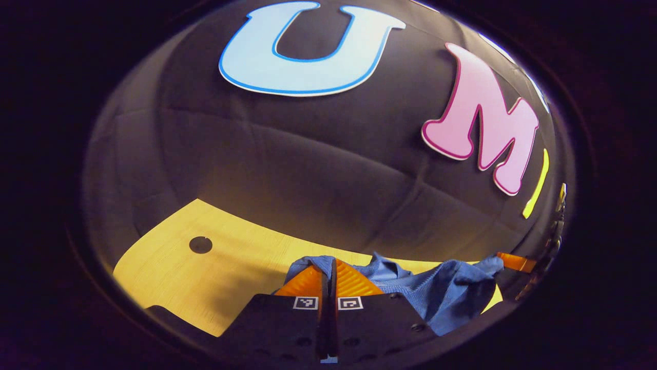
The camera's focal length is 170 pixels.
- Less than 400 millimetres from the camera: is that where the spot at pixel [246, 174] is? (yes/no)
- yes
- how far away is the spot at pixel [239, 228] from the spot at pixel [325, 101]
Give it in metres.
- About 0.369 metres apart.
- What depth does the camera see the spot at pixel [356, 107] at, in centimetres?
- Roughly 22.4 centimetres.
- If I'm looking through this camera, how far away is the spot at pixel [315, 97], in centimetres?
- Around 22.3 centimetres.
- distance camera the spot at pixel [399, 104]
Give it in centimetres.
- 20.9 centimetres.
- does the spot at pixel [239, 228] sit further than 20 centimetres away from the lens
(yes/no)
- yes
